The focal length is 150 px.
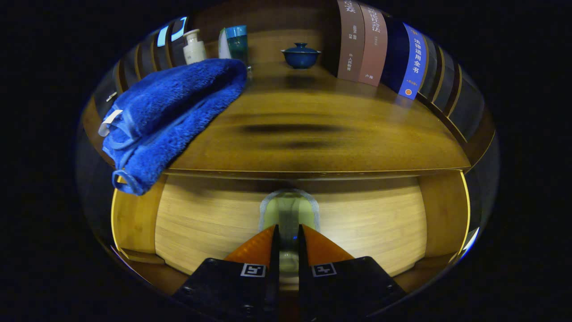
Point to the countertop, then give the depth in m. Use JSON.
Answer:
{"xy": [312, 133], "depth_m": 0.103}

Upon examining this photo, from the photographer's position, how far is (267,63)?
0.816 feet

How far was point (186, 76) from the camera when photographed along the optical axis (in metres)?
0.071

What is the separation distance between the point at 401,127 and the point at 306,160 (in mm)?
113

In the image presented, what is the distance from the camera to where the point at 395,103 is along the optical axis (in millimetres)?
143

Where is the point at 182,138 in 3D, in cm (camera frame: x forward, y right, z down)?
(9.1, -8.4, -2.5)

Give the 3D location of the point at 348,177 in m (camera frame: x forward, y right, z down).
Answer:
(0.087, 0.037, 0.007)

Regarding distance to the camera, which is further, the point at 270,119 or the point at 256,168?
the point at 270,119

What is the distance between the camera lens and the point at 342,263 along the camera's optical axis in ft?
0.200

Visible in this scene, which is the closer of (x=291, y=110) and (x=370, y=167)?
(x=370, y=167)

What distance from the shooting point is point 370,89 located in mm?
164

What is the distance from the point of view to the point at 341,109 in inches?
4.89

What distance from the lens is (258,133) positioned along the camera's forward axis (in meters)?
0.105

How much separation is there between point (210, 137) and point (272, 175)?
0.216 ft

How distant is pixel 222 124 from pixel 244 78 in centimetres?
8.7

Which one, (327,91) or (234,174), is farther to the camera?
(327,91)

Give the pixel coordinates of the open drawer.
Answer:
[201, 224]

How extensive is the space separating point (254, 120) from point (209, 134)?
0.136 ft

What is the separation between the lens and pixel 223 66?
0.321 ft
